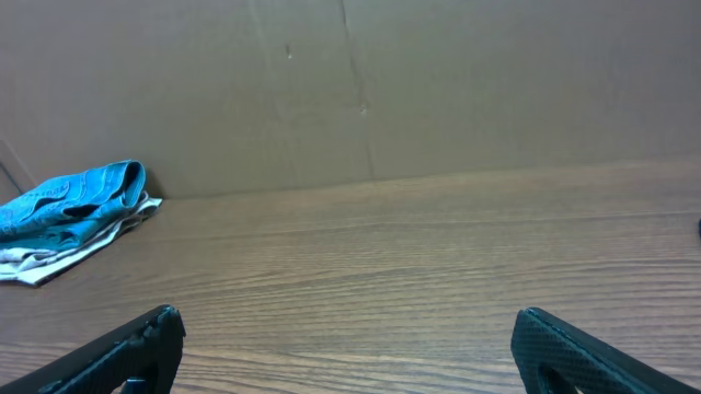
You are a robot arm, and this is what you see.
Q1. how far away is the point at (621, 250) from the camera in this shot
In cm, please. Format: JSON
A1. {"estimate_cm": 36.4}

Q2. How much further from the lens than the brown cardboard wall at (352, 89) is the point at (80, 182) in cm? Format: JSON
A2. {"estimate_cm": 10.8}

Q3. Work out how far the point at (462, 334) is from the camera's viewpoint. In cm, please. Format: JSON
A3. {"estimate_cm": 30.8}

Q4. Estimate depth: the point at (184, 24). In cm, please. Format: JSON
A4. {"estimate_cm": 57.6}

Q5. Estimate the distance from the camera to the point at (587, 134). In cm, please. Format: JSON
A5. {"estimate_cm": 53.6}

